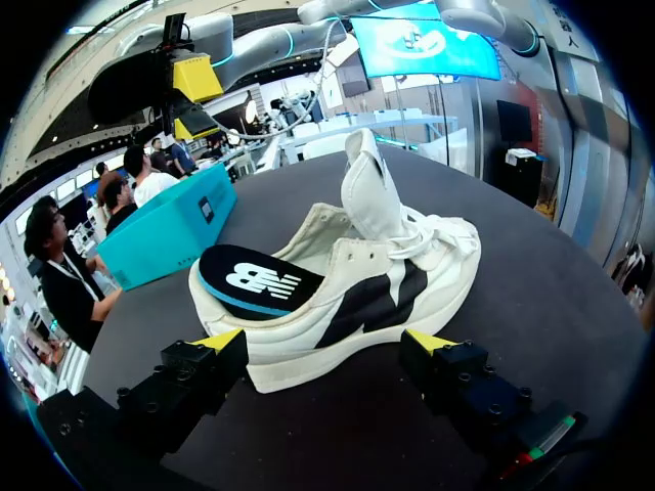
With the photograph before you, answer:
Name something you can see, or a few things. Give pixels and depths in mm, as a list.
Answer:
- shoe (368,277): 136 mm

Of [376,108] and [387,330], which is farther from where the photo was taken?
[376,108]

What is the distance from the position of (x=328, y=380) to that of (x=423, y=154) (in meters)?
2.32

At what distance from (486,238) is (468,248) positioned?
5.79 inches

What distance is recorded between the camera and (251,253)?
0.16 m

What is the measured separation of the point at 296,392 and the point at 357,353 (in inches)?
2.61

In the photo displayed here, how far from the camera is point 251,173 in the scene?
7.866 feet

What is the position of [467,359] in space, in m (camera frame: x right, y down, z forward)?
(0.050, 0.039, 0.058)

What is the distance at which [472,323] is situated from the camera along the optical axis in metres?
0.17

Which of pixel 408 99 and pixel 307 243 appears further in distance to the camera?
pixel 408 99

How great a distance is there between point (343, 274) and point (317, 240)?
0.204 ft

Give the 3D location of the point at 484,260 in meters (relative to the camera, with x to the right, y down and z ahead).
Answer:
(0.206, 0.013, 0.226)

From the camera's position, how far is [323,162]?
80.2 centimetres

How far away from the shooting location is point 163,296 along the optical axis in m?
0.32

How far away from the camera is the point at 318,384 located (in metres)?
0.16

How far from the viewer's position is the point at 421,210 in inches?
14.05

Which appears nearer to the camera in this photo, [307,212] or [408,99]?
[307,212]

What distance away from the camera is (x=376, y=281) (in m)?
0.14
